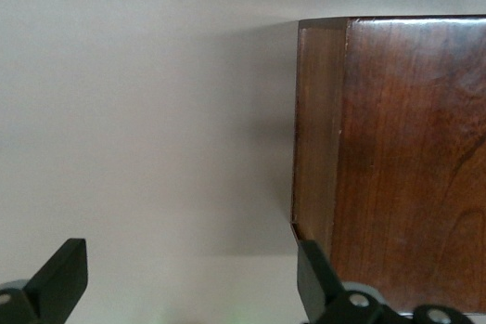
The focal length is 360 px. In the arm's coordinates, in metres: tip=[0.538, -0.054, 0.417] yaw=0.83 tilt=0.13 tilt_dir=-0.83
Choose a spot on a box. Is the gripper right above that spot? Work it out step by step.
Box: at (405, 165)
Spot straight below the gripper: (210, 103)
Offset right in the picture ≈ 0.209 m
Offset up in the picture ≈ -0.035 m
Picture right, in the arm's axes = (cos(yaw), sin(yaw)) = (cos(0.83), sin(0.83)) = (0.675, 0.738)
Picture up, in the arm's axes = (-sin(yaw), cos(yaw)) = (-0.738, 0.675)
Move = offset right × picture right + offset up × picture up = 0.209 × (0.675, 0.738) + (-0.035) × (-0.738, 0.675) = (0.167, 0.131) m
Goal = tip + move = (0.538, -0.054) + (0.167, 0.131) = (0.705, 0.077) m
Length of the move = √(0.167² + 0.131²) = 0.212 m
Lined up (within 0.02 m)? 0.212 ≥ 0.02, so no
